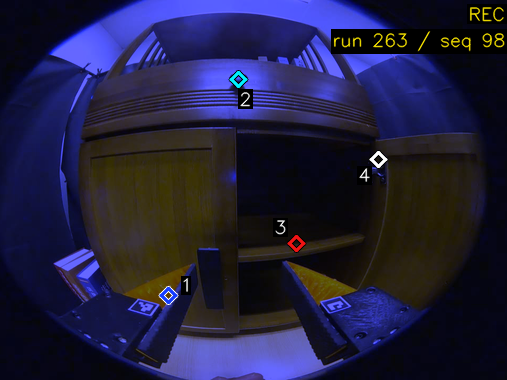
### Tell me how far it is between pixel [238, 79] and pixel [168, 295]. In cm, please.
~28.6 cm

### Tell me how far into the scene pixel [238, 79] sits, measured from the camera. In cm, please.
~19.3 cm

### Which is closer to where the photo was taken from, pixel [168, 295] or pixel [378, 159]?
pixel [168, 295]

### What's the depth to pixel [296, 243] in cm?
~27.7 cm

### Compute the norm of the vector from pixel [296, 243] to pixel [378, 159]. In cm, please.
~23.5 cm

